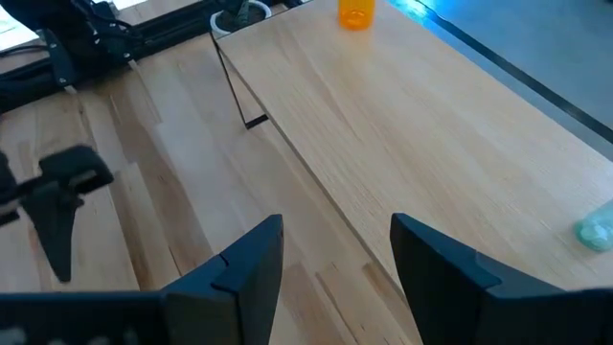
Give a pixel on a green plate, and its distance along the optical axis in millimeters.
Not in this picture
Camera-wise, the spot at pixel (77, 231) or the pale bottle, which is closer?
The pale bottle
